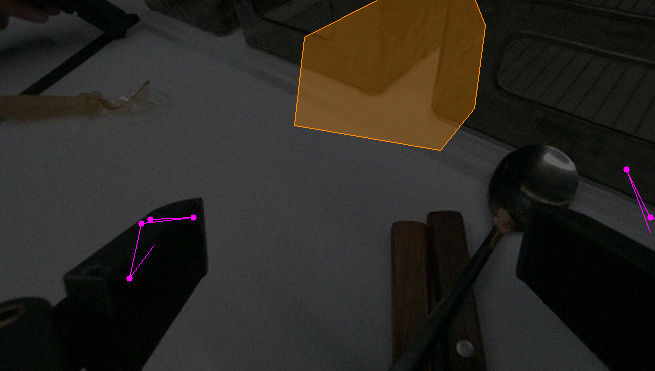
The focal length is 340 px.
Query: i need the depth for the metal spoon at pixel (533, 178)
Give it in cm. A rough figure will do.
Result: 16
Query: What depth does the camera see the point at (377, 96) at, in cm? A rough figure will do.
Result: 23
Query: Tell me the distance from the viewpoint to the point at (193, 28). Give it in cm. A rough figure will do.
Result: 34
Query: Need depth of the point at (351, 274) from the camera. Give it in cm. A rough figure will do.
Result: 15
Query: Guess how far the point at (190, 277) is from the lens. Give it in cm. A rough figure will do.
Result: 8
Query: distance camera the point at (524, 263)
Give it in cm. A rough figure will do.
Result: 9
